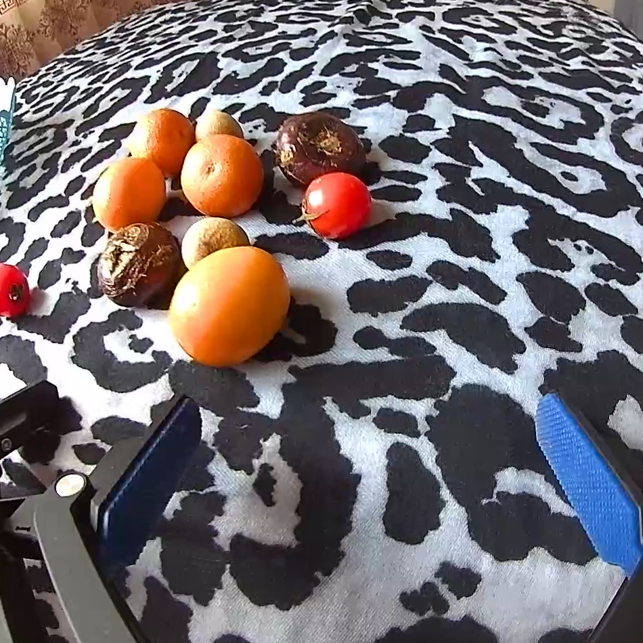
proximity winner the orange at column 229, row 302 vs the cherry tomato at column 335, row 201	orange
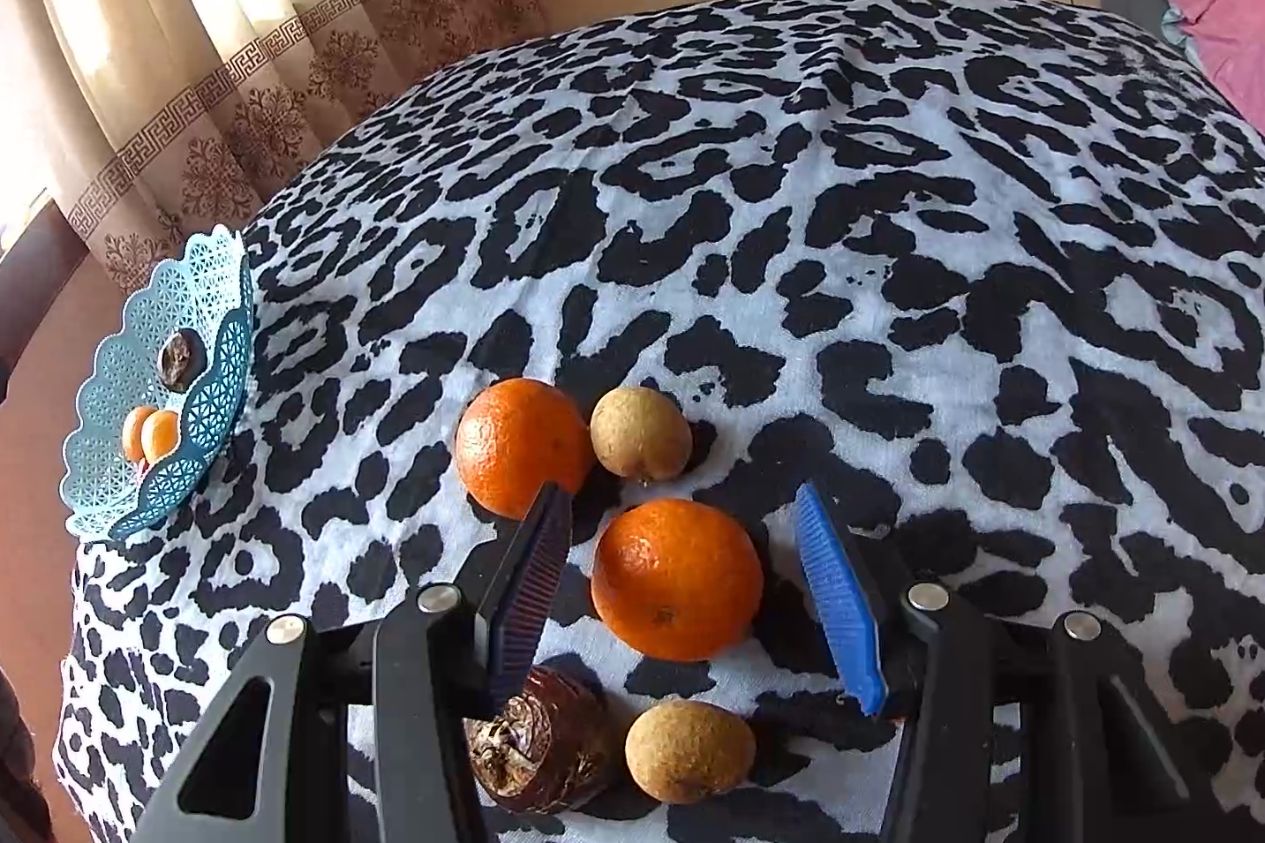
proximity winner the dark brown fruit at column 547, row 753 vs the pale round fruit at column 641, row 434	dark brown fruit
